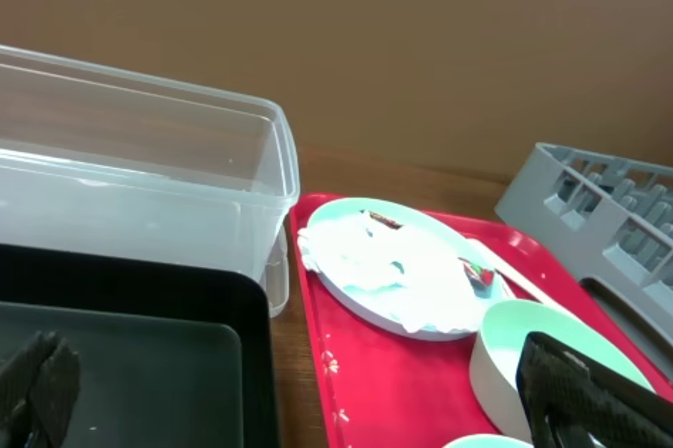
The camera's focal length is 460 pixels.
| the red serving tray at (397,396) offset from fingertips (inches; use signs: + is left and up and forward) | [-2.7, -7.3, 5.8] |
